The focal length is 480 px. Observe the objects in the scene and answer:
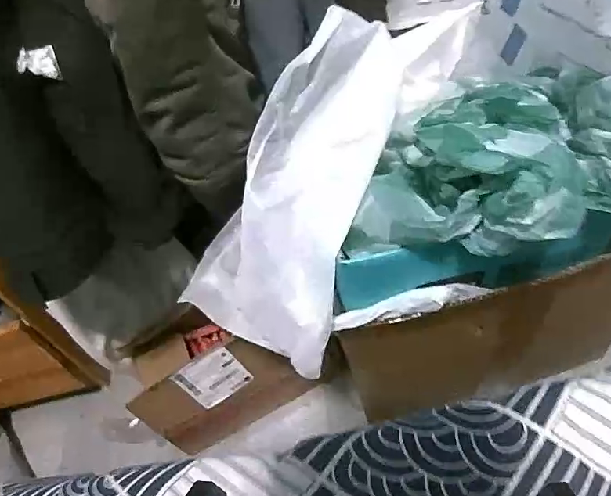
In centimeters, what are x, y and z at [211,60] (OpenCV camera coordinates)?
(-6.5, -12.7, 30.1)

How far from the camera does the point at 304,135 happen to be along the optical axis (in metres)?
0.320

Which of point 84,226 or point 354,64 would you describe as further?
point 84,226

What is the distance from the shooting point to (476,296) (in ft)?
1.058

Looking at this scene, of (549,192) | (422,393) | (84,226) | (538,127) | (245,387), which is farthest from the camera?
(245,387)

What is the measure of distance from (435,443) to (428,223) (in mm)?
130

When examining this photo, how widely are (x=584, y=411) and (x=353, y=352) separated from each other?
195 millimetres

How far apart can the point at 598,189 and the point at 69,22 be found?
391 millimetres

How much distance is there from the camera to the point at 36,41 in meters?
0.320

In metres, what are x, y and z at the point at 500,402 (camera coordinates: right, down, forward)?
(0.090, 0.070, 0.200)

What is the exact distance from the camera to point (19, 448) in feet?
2.428

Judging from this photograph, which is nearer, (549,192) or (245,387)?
(549,192)

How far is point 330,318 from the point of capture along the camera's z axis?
31.4cm

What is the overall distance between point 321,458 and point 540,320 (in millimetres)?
255

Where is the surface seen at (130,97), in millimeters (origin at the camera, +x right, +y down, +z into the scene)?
(-124, -111, 315)

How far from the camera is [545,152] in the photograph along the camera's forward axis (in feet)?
0.728

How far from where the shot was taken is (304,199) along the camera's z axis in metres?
0.314

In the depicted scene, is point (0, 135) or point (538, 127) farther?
point (0, 135)

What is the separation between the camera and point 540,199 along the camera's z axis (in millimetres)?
218

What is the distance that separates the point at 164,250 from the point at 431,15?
45.6 centimetres

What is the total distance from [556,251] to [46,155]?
40.6 centimetres

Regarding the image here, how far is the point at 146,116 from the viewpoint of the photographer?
319 mm

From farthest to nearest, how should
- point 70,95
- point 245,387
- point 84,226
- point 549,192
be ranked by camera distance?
point 245,387 > point 84,226 > point 70,95 > point 549,192
